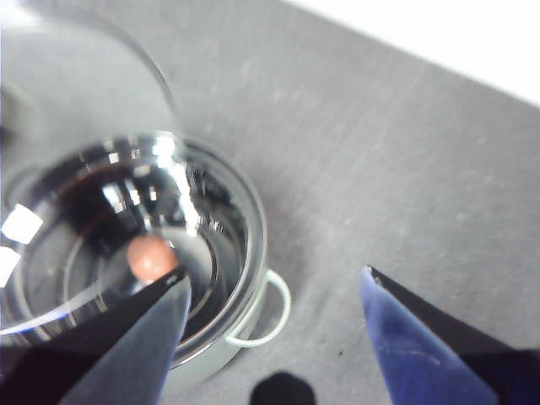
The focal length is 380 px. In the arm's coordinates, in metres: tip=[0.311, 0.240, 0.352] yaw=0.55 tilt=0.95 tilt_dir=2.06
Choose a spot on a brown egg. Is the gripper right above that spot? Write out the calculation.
Brown egg: pixel (150, 257)
Spot straight below the gripper: (247, 393)
Offset right in the picture ≈ -0.107 m
Offset up in the picture ≈ 0.111 m
Picture right, in the arm's axes = (cos(yaw), sin(yaw)) = (cos(0.55), sin(0.55)) = (0.853, 0.523)
Picture up, in the arm's axes = (-sin(yaw), cos(yaw)) = (-0.523, 0.853)
Move = offset right × picture right + offset up × picture up = -0.107 × (0.853, 0.523) + 0.111 × (-0.523, 0.853) = (-0.149, 0.039) m
New position = tip + move = (0.311, 0.240) + (-0.149, 0.039) = (0.162, 0.279) m
Length of the move = √((-0.149)² + 0.039²) = 0.154 m
Lined up (within 0.02 m)? 0.154 ≥ 0.02, so no
